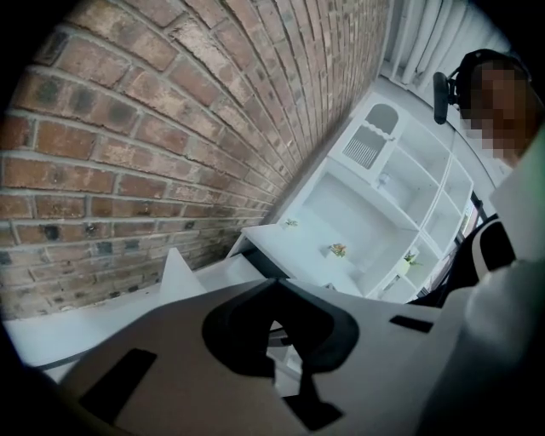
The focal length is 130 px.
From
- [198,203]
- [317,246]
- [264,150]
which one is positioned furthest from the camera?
[317,246]

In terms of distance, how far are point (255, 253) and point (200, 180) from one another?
473 mm

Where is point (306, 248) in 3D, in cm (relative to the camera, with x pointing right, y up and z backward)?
(18.9, -18.0, -73.6)

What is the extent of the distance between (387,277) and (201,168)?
39.11 inches

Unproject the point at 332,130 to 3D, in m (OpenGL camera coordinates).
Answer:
(0.453, 0.677, -0.838)

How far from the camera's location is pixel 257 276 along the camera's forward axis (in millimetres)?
482

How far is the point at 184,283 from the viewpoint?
20.6 cm

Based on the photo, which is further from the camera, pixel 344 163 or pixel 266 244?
pixel 344 163

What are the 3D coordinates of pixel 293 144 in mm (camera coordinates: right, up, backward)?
(94, 358, -573)

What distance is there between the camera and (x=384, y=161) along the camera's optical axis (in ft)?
1.810

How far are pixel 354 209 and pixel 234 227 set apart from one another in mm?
840

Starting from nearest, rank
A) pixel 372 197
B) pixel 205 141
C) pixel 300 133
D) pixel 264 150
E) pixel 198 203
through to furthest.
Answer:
pixel 205 141 < pixel 198 203 < pixel 264 150 < pixel 300 133 < pixel 372 197

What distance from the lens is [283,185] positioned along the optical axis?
0.833 m

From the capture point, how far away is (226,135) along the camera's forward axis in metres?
0.290

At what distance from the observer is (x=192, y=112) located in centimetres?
18.7

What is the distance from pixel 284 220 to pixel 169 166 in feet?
2.084

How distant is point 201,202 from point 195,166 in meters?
0.128

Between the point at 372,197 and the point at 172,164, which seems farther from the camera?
the point at 372,197

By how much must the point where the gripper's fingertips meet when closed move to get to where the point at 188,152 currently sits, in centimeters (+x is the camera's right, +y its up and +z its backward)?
(-20.3, 20.2, -13.4)

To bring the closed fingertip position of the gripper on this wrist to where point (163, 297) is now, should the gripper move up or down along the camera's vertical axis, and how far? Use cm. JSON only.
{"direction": "down", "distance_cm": 15.8}

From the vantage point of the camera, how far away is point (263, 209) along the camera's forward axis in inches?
32.36

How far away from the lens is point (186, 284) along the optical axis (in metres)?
0.203

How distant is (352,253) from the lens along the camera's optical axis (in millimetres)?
873

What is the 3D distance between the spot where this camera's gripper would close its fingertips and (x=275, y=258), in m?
0.308

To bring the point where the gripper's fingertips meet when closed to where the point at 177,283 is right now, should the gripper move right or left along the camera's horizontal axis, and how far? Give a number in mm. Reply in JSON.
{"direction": "left", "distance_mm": 210}

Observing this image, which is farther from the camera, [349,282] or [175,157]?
[349,282]

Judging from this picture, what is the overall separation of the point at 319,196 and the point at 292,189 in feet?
0.714
